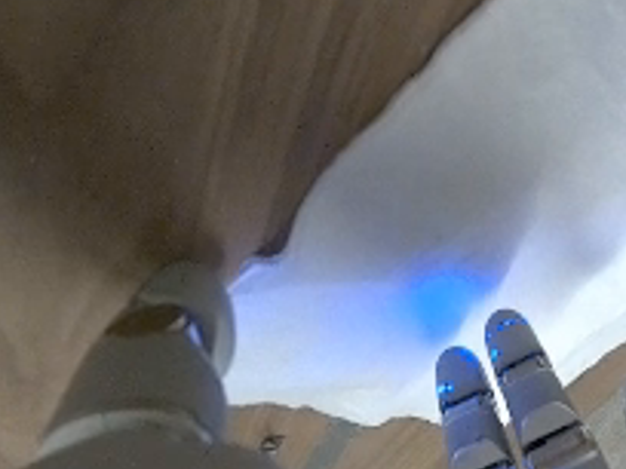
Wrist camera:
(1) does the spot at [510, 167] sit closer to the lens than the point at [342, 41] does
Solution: No
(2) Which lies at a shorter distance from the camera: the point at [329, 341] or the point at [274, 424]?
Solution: The point at [329, 341]
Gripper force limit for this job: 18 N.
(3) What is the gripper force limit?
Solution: The gripper force limit is 18 N.
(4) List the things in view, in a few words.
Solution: Robot fingers, white cloth-like material, brown surface
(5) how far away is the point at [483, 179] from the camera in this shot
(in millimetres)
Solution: About 159 millimeters
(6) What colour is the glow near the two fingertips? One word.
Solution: Blue
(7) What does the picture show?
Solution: A close, blurry view of grey robot fingers near a white, cloth-like material and a brown surface, with a blue glow on the white material.
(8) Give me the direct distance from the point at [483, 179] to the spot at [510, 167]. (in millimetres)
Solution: About 7 millimeters
